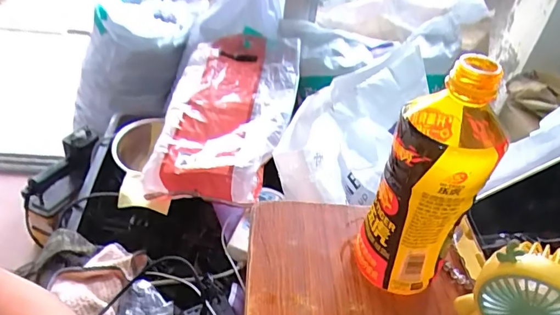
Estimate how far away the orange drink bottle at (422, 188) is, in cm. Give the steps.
Edge pixels: (495, 60), (369, 280)
Physical span: about 19.0 cm
Apparent span = sqrt((495 - 369)^2 + (280 - 60)^2) = 254 px
Focal length: about 430 px
Distance from the camera = focal length * physical span / apparent span = 430 * 19.0 / 254 = 32.2 cm
